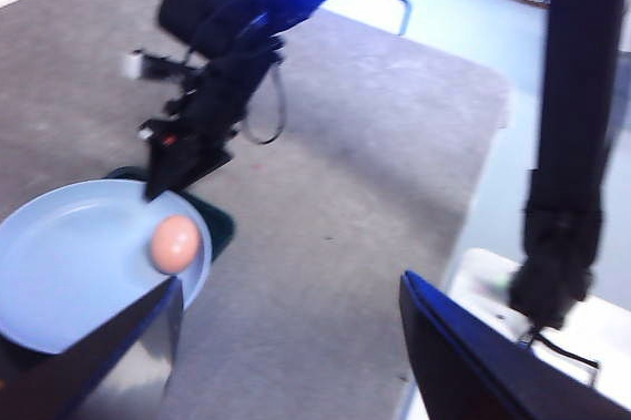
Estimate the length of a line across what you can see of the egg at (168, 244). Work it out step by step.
True size ≈ 4.8 cm
Endpoints: (151, 244), (200, 244)
Size in the image = 200 - 151 = 49 px
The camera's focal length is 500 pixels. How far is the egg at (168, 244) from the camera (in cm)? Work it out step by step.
Distance = focal length × true size / size in the image = 500 × 4.8 / 49 = 49.0 cm
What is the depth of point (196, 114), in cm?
48.3
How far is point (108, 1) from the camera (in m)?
0.925
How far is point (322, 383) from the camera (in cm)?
44.8
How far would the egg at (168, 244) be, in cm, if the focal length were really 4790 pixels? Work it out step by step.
Distance = focal length × true size / size in the image = 4790 × 4.8 / 49 = 469.2 cm
